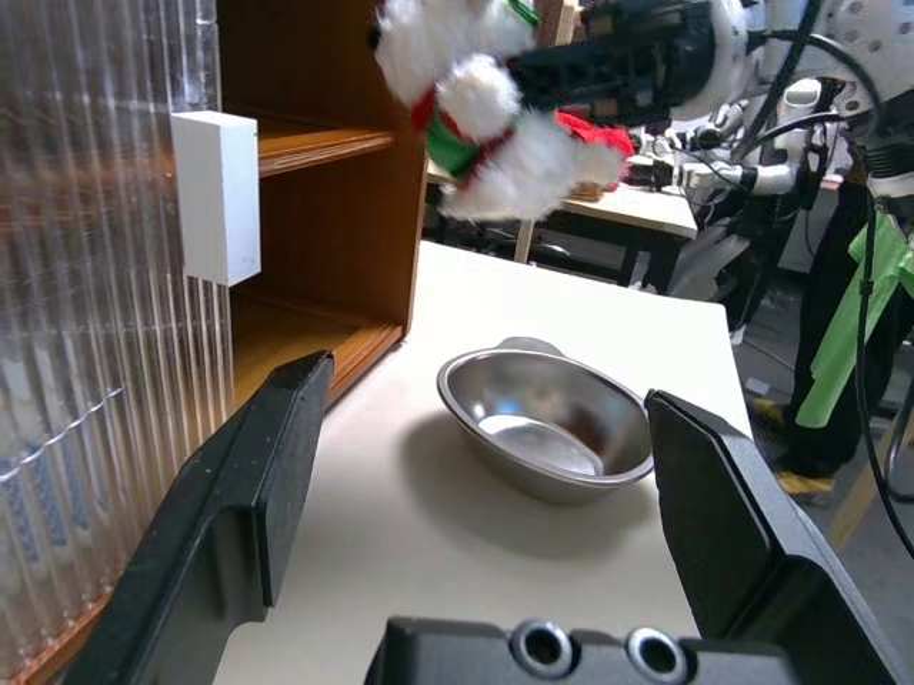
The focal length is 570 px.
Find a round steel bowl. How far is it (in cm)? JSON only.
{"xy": [557, 427], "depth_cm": 41.6}
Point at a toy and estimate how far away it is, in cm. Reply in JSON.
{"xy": [516, 157], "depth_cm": 24.5}
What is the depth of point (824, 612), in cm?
6.5
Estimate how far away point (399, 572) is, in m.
0.291
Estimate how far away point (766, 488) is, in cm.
7.6
